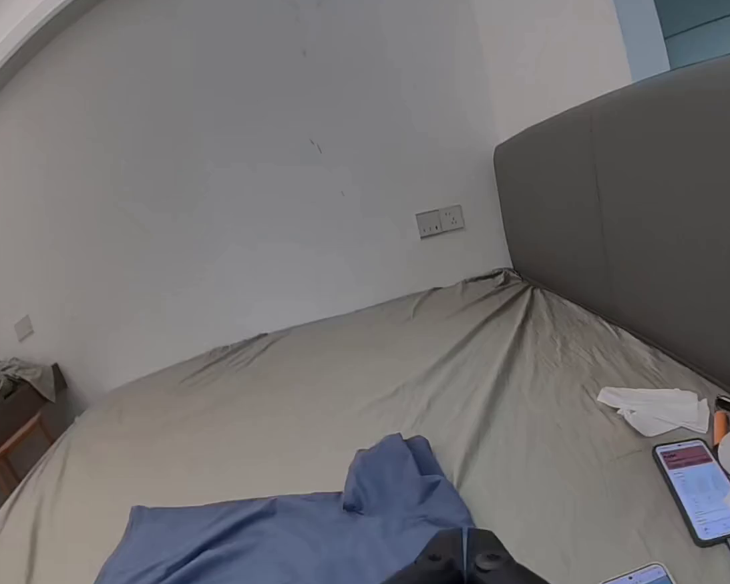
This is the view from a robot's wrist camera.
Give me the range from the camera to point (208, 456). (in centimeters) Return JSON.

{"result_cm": 71}

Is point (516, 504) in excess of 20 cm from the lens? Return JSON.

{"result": true}

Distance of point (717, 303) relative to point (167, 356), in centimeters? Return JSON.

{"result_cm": 187}

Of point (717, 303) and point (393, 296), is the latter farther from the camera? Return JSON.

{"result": true}

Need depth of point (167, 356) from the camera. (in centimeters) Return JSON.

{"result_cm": 160}

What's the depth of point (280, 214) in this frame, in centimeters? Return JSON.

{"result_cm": 146}

